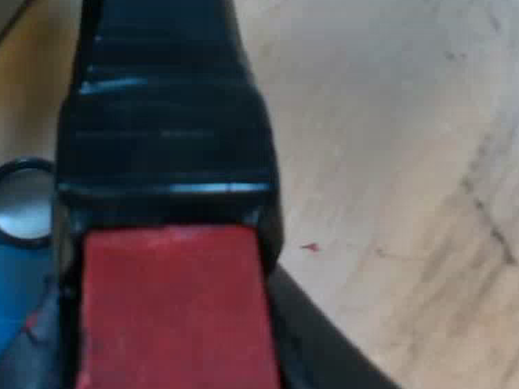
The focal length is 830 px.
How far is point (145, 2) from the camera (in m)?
0.114
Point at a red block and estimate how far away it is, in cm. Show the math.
Location: (178, 373)
Opposite edges: (83, 342), (272, 342)
Span in the image = 272 - 83 = 189 px
Actual span ≈ 1.9 cm
Distance = focal length · actual span / span in the image = 830 · 1.9 / 189 = 8.3 cm
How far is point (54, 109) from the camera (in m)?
0.285
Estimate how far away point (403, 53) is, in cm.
30.9
